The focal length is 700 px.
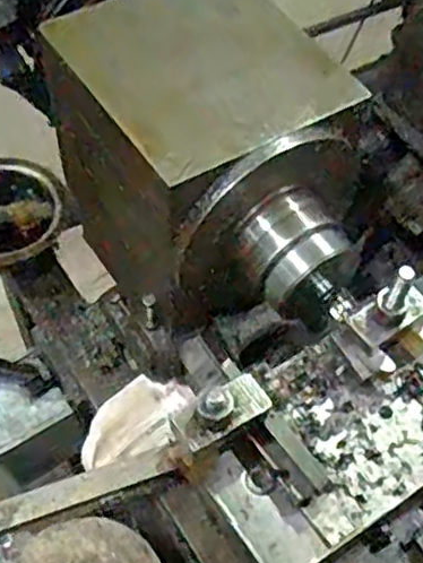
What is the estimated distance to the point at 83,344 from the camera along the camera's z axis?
27.35 inches

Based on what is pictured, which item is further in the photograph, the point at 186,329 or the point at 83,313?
the point at 83,313

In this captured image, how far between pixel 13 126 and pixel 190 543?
1.364 metres

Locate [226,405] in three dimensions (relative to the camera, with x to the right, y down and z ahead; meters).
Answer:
(0.008, 0.067, 0.371)

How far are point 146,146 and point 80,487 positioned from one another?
0.359 m

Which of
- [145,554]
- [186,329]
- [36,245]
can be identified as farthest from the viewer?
[36,245]

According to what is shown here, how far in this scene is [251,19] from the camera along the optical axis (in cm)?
63.5

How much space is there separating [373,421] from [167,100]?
14.45 inches

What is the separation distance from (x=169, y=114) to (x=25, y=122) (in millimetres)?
1053

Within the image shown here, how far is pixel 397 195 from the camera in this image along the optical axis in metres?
0.697

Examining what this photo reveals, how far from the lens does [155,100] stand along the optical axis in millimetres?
647

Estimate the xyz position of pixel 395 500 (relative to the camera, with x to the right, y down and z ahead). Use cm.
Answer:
(10.8, 12.9, 40.3)

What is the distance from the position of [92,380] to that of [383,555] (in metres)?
0.344

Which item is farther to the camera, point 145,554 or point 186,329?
point 186,329

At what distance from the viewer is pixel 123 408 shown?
638 mm

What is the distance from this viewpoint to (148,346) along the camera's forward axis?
54.6cm

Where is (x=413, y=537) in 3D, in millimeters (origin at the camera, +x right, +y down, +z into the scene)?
(130, 165, 440)

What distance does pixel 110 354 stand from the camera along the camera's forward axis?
68.8 centimetres

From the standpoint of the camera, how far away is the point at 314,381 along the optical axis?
0.445 meters

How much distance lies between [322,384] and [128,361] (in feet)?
0.933

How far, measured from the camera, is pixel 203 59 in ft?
2.097

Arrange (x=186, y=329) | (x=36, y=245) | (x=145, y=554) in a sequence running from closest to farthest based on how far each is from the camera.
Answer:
1. (x=145, y=554)
2. (x=186, y=329)
3. (x=36, y=245)
